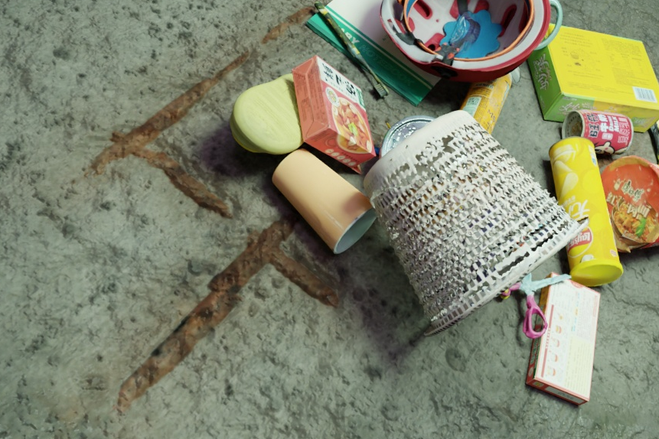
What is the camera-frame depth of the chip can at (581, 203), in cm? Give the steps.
Edges: (566, 138), (600, 285)
True size across the view ≈ 21.8 cm
Size in pixels = √((600 - 566)² + (285 - 138)²) = 151 px
Focal length ≈ 700 px
Depth = focal length × true size / size in pixels = 700 × 21.8 / 151 = 101.1 cm
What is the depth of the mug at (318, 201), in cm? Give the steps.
Edges: (287, 154), (359, 237)
True size across the view ≈ 13.5 cm
Size in pixels = √((359 - 287)² + (237 - 154)²) = 110 px
Depth = focal length × true size / size in pixels = 700 × 13.5 / 110 = 85.9 cm
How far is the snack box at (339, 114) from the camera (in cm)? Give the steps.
Edges: (320, 57), (345, 165)
True size across the view ≈ 14.3 cm
Size in pixels = √((345 - 320)² + (165 - 57)²) = 111 px
Depth = focal length × true size / size in pixels = 700 × 14.3 / 111 = 90.2 cm
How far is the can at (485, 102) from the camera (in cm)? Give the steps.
Edges: (516, 71), (488, 132)
True size across the view ≈ 10.1 cm
Size in pixels = √((516 - 488)² + (132 - 71)²) = 67 px
Depth = focal length × true size / size in pixels = 700 × 10.1 / 67 = 105.5 cm
